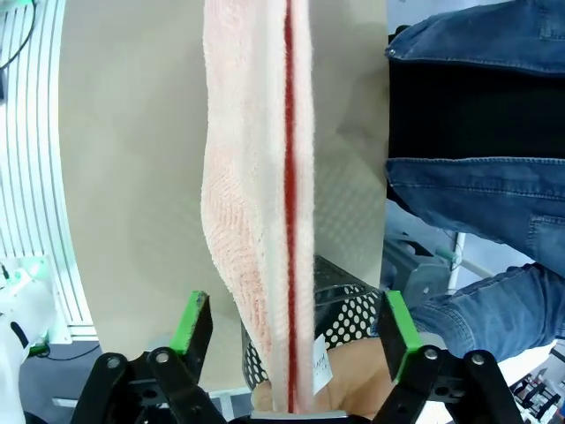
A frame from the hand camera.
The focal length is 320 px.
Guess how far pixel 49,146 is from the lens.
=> 54.2 centimeters
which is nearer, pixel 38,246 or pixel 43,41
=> pixel 43,41
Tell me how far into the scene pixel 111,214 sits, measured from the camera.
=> 48.7 centimeters
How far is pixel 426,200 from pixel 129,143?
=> 49.5 centimeters
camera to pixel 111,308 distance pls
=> 52.4 centimeters
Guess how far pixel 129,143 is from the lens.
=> 46.7 centimeters
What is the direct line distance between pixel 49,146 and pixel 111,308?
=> 37.0 centimeters
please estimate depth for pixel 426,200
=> 48.9 centimeters
